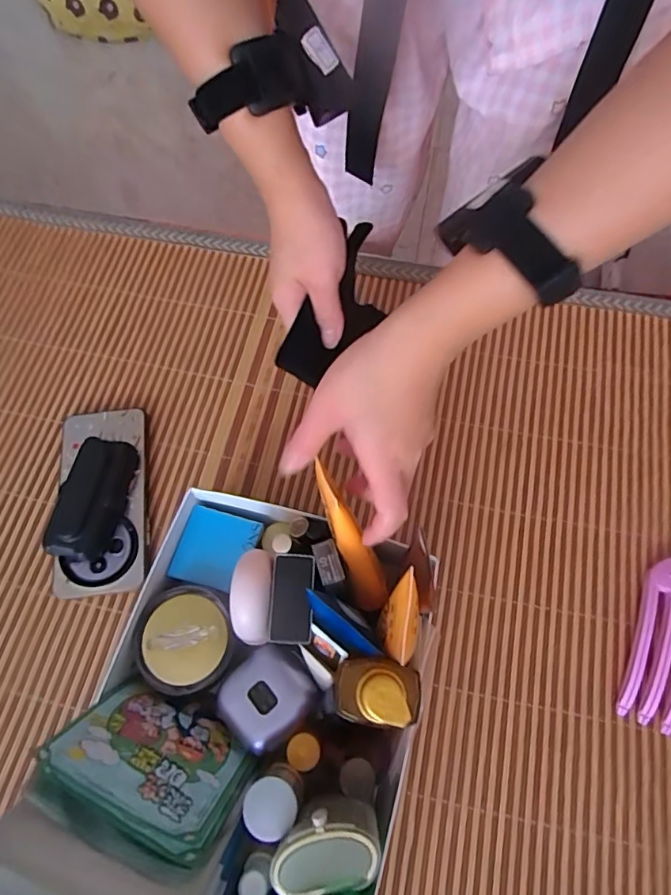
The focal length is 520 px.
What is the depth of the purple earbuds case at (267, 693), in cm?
36.1
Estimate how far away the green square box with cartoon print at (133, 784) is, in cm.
33.3
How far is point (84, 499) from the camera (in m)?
0.442
